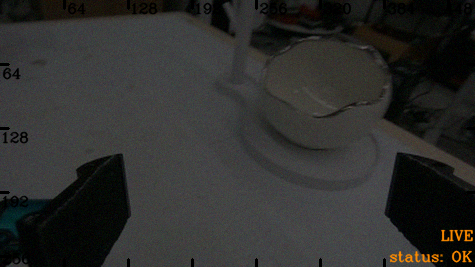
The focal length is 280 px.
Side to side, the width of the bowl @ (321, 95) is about 124 mm.
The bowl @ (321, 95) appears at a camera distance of 343 mm.
